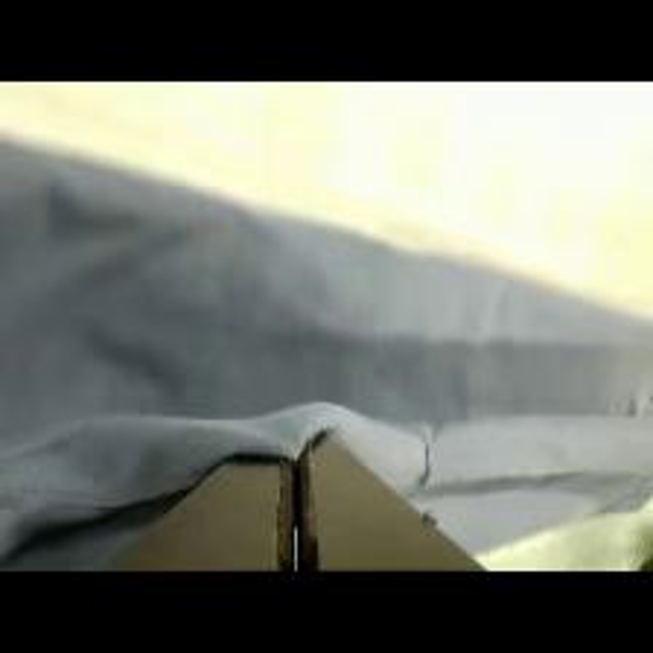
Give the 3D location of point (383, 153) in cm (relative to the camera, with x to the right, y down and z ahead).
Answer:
(3.3, -7.8, 29.4)

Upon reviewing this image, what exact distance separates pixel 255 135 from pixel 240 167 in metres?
0.01

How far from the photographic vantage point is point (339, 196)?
282 millimetres

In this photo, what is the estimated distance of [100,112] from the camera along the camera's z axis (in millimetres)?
208

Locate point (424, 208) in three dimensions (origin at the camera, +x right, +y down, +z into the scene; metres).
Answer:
(0.055, -0.059, 0.320)

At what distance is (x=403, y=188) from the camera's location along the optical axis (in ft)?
1.01

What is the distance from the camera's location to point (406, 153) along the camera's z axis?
0.30m

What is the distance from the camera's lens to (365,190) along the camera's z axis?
0.958 feet

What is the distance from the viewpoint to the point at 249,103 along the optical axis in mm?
243

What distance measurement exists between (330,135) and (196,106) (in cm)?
6.3

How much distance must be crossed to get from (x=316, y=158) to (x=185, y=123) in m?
0.06

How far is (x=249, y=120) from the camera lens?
24.5cm

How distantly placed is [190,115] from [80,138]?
39mm

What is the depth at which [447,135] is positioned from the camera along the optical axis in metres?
0.32

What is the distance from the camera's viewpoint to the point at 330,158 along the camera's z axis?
27.5 cm

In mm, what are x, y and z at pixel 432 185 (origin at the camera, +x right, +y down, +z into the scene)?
(59, -70, 320)
